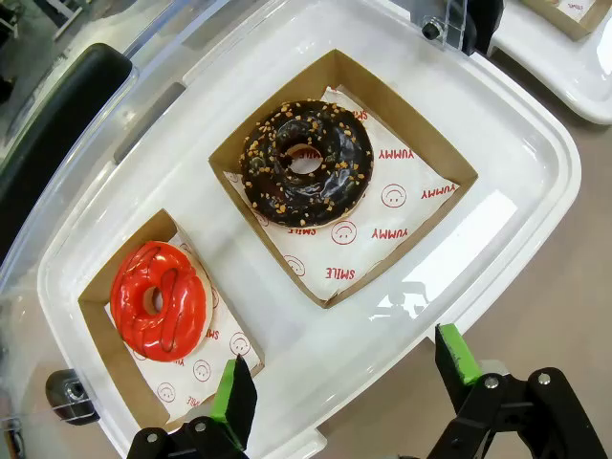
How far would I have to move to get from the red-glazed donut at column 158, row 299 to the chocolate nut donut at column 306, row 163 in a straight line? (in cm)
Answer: Just about 15.8cm.
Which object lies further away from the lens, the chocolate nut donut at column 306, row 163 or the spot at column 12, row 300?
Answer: The spot at column 12, row 300, I'd say.
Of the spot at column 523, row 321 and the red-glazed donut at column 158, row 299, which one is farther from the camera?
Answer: The red-glazed donut at column 158, row 299 is farther.
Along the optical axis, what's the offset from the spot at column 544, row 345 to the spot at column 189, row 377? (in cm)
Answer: 4.2cm, approximately.
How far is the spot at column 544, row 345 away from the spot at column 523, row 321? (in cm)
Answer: About 2.8cm, straight-line.
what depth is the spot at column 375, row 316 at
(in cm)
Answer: Approximately 22.3cm.
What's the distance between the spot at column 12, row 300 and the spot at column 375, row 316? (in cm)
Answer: approx 44.1cm
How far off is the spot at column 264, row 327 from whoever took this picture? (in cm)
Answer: About 23.9cm from the camera.
